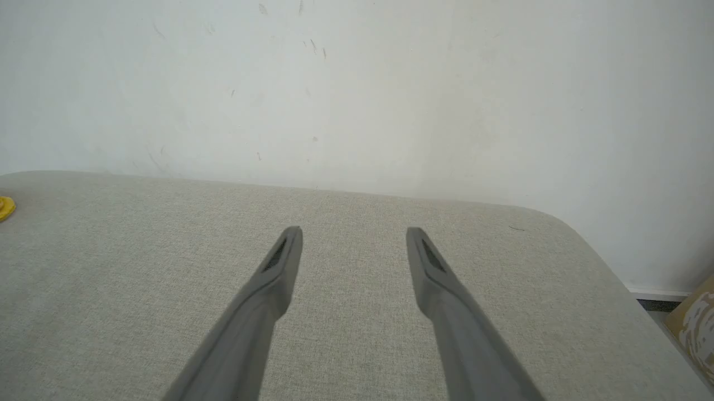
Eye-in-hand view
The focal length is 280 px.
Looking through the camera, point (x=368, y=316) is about 242 millimetres away.
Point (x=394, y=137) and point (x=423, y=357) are 373 millimetres apart.
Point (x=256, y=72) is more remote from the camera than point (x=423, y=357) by 256 millimetres.
